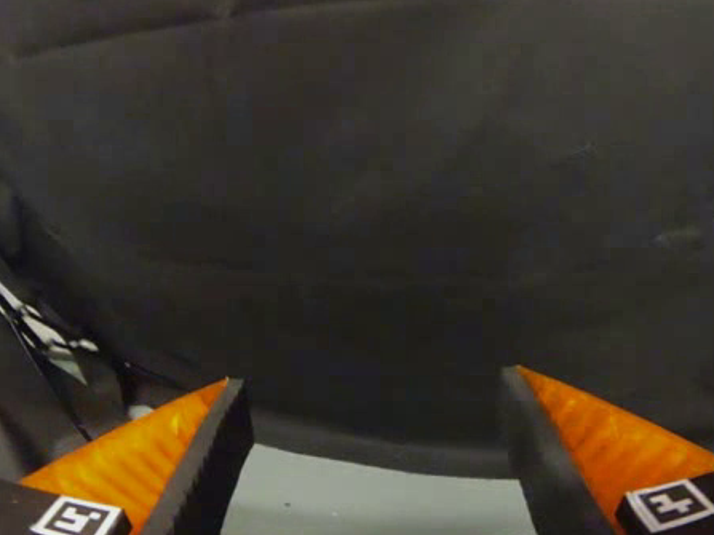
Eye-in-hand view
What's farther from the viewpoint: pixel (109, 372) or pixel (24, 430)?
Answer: pixel (109, 372)
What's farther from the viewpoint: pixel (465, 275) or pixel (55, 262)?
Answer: pixel (55, 262)
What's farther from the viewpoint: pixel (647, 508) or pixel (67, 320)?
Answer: pixel (67, 320)
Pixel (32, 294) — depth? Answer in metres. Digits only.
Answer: 1.015
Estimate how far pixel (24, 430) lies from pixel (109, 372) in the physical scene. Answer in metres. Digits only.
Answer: 0.325
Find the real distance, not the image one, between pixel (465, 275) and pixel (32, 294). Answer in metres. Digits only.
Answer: 0.956
